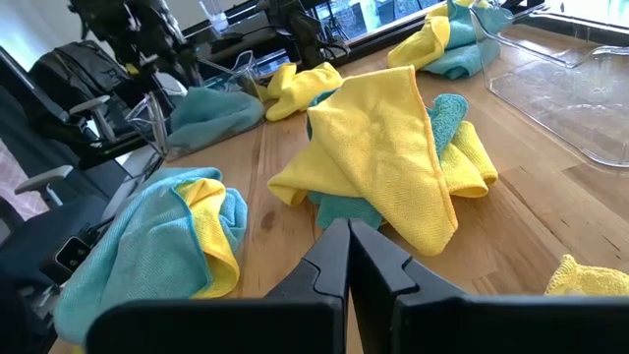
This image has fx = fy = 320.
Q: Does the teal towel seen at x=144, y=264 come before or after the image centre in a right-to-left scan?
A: after
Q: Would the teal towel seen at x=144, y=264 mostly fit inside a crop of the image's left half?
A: yes
